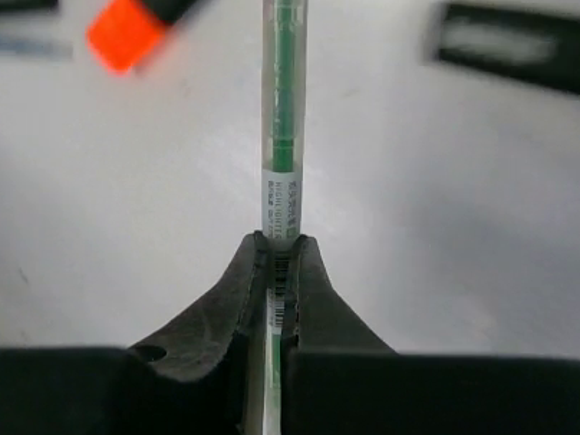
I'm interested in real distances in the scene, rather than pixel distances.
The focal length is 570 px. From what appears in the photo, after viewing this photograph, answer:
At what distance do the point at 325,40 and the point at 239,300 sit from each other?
13.7 cm

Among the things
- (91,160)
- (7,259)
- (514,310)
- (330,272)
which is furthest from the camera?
(7,259)

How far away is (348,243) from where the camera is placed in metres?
0.235

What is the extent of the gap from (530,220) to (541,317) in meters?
0.040

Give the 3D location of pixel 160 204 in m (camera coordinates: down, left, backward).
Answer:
(-0.006, 0.060, -0.262)

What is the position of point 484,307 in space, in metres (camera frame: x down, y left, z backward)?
(0.036, -0.077, -0.224)

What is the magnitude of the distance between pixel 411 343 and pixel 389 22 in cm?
13.2

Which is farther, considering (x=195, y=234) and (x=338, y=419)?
(x=195, y=234)

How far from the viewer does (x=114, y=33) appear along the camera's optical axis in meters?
0.222

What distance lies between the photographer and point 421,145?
0.687ft

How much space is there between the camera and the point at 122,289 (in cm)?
28.8

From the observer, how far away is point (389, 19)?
0.197 m

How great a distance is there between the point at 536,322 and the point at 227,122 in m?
0.146

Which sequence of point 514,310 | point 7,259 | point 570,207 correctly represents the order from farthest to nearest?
point 7,259 → point 514,310 → point 570,207

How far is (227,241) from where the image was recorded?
0.256m

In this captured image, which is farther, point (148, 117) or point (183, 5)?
point (148, 117)

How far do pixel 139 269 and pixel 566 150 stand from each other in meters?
0.197

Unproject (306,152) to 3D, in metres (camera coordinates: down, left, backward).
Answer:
(-0.026, -0.007, -0.227)

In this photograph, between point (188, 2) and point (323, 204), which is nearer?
point (188, 2)

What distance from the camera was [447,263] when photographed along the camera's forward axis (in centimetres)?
22.3

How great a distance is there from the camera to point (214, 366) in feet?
0.221

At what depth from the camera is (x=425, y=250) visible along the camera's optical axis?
0.734ft
